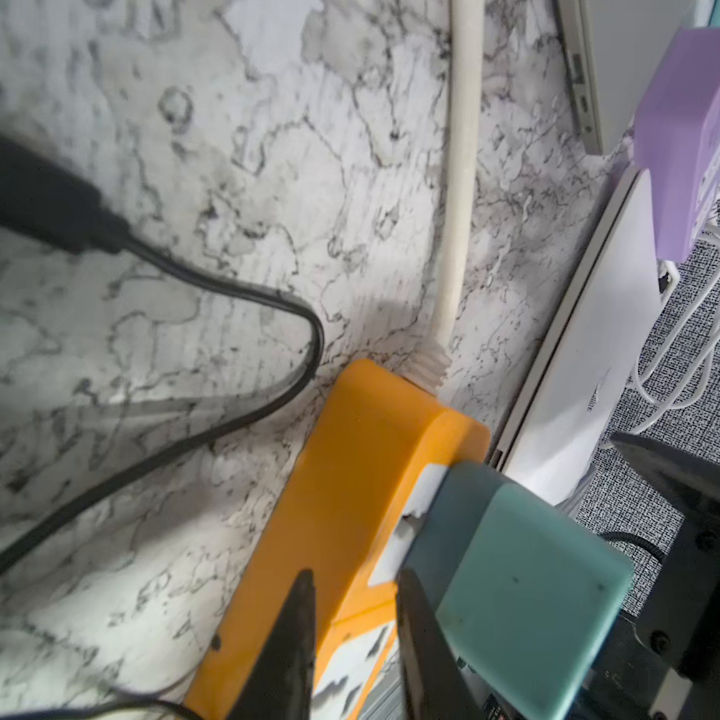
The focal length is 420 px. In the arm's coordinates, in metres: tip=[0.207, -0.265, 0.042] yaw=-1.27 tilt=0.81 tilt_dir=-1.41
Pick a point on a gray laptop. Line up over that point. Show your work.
Gray laptop: pixel (623, 11)
Going straight down, the gripper lands at: (318, 560)
Error right in the image ~ 0.142 m
Error up in the image ~ 0.108 m
Image right, in the arm's axes = (cos(yaw), sin(yaw)) = (cos(-1.27), sin(-1.27)) = (0.296, -0.955)
Image up, in the arm's axes = (-sin(yaw), cos(yaw)) = (0.955, 0.296)
Move = error right * image right + error up * image up = 0.142 * (0.296, -0.955) + 0.108 * (0.955, 0.296) = (0.145, -0.104) m
Goal = tip + move = (0.207, -0.265) + (0.145, -0.104) = (0.352, -0.369) m
Distance to move = sqrt(0.145**2 + (-0.104)**2) = 0.178 m
Lined up to begin with (within 0.02 m)? 0.178 >= 0.02, so no
